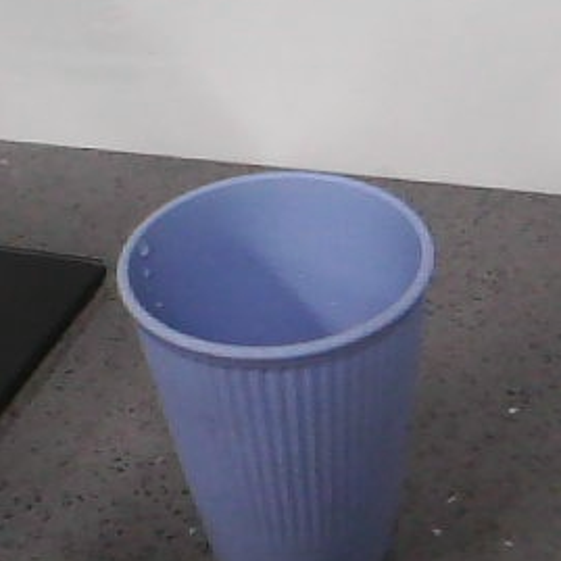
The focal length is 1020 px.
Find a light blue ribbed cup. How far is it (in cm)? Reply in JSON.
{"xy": [272, 286], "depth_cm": 30.9}
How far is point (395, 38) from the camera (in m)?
0.472
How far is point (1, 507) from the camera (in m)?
0.340
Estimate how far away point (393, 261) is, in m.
0.281
